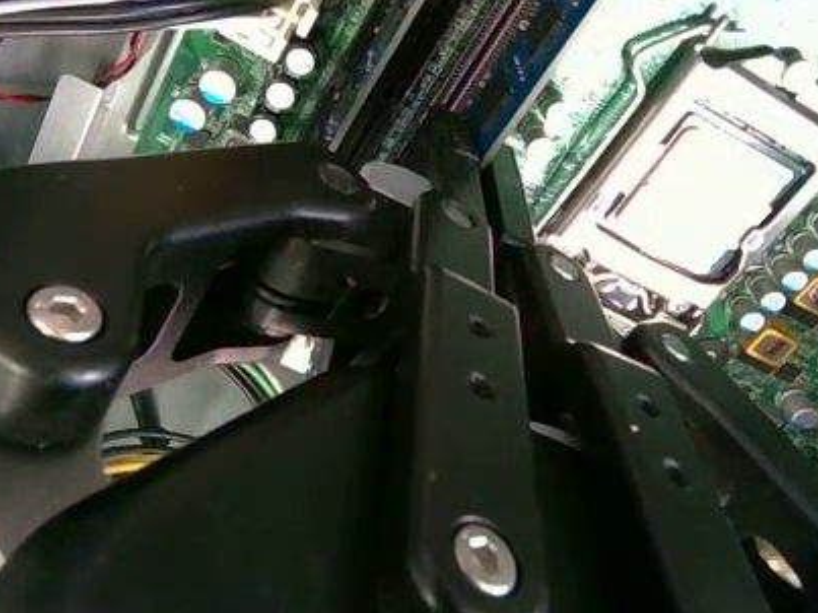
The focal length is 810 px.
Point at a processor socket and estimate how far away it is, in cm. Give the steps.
Pixel: (719, 159)
Edges: (631, 280), (776, 87)
Span in pixels = √((776 − 631)² + (280 − 87)²) = 241 px
Actual span ≈ 5.5 cm
Distance = focal length × actual span / span in pixels = 810 × 5.5 / 241 = 18.5 cm
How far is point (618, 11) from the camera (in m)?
0.17
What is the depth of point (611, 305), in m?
0.20
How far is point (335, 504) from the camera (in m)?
0.07
